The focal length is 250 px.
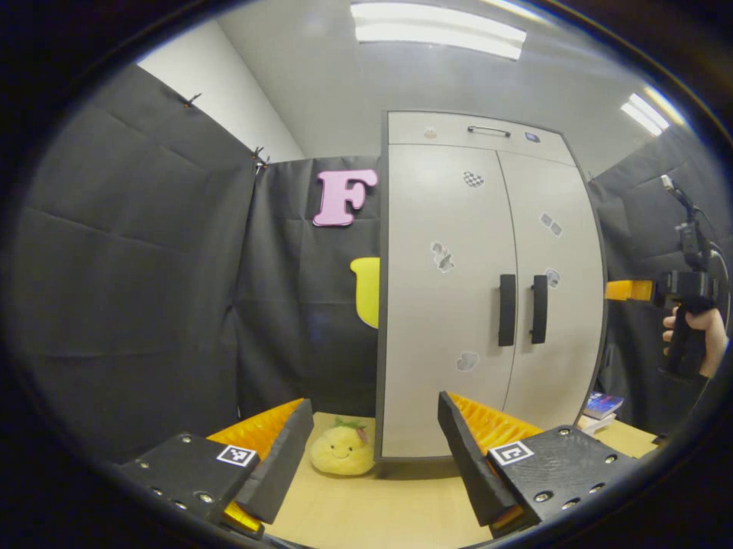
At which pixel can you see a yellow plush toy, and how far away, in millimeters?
[343,451], 512 millimeters

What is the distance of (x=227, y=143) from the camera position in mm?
912

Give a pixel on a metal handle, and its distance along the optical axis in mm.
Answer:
(489, 130), 474 mm

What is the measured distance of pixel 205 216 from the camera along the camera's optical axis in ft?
2.71

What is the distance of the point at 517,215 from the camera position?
0.44 meters

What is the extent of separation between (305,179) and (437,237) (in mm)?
917

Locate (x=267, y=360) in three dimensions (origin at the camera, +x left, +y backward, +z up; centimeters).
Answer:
(45.7, -99.4, -44.5)

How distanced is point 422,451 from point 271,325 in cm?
83.7

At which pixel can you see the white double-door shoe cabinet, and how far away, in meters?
[451, 327], 0.435 meters

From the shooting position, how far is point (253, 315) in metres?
1.01

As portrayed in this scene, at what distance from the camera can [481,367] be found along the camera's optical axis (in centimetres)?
41.8

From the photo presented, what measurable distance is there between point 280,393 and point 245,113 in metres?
2.39

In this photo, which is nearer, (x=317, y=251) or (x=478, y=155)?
(x=478, y=155)

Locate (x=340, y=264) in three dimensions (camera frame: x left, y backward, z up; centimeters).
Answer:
(10.9, -103.1, 5.0)

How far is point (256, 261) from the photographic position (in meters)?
1.04

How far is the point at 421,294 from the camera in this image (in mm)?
449

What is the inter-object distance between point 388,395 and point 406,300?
8.85 inches

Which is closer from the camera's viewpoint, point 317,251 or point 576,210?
point 576,210

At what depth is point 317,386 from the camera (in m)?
0.98
